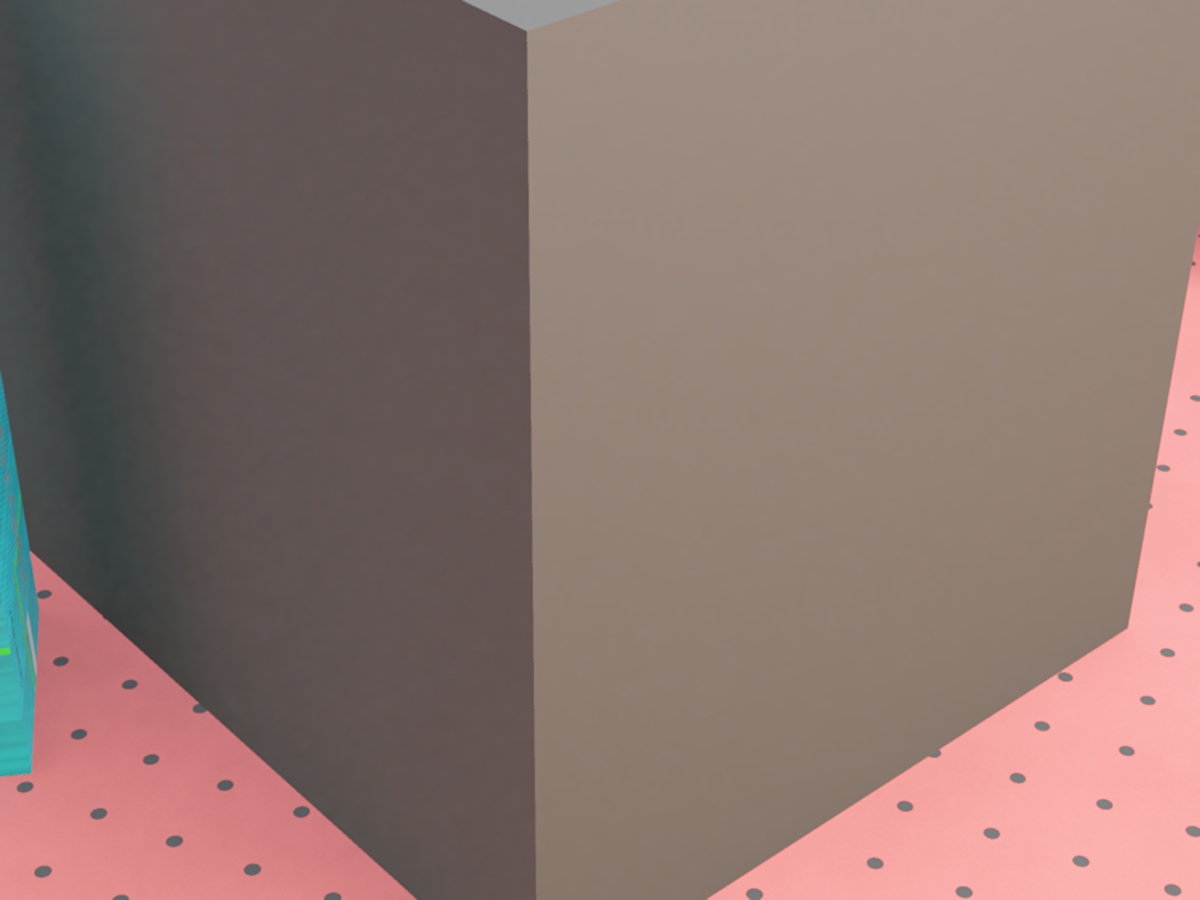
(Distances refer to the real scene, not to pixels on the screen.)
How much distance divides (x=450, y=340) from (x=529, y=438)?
24 millimetres

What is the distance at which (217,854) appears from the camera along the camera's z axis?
50.9cm

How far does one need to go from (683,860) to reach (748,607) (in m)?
0.063

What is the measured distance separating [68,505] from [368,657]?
5.36 inches

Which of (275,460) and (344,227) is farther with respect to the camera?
(275,460)

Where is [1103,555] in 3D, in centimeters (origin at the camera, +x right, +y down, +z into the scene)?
(12.5, 2.6, 55.5)

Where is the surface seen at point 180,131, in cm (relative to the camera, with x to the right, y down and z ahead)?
(-8.5, -6.4, 45.1)

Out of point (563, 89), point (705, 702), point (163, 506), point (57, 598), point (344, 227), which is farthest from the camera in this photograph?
point (57, 598)

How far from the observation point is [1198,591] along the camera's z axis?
595mm

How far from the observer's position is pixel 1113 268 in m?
0.499

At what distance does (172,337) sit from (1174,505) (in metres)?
0.294

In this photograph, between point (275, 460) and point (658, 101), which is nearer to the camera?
point (658, 101)

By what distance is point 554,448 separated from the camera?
397mm

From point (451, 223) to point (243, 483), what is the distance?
0.405 feet

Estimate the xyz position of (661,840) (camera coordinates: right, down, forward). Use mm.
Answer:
(13, 83, 475)

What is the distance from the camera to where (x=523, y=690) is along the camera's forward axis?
426 mm

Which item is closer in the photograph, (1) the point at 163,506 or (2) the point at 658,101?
(2) the point at 658,101

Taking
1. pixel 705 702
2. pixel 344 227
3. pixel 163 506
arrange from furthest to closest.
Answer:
pixel 163 506, pixel 705 702, pixel 344 227

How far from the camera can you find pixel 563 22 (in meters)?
0.354

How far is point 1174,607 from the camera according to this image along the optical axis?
0.589 meters

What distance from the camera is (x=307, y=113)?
0.410 meters

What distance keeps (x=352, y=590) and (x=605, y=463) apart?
0.272 feet

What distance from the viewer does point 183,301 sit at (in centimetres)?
47.8
